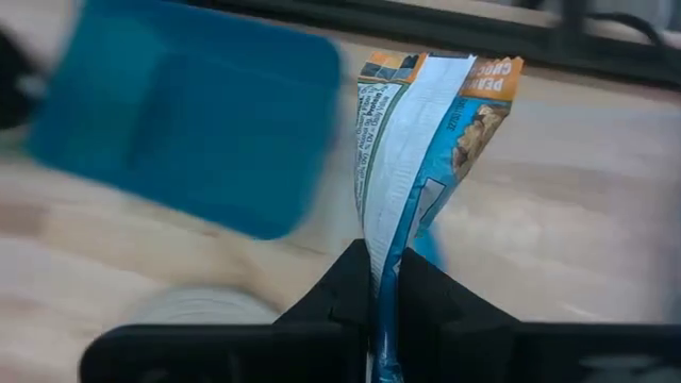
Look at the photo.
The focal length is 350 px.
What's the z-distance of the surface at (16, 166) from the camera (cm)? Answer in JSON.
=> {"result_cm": 29.5}
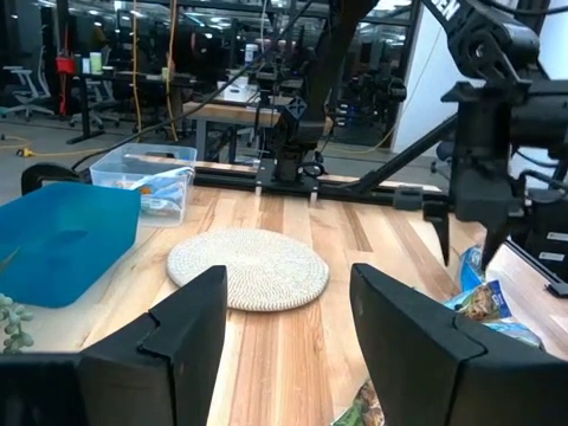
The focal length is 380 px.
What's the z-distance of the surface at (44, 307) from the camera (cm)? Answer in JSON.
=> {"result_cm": 35.6}
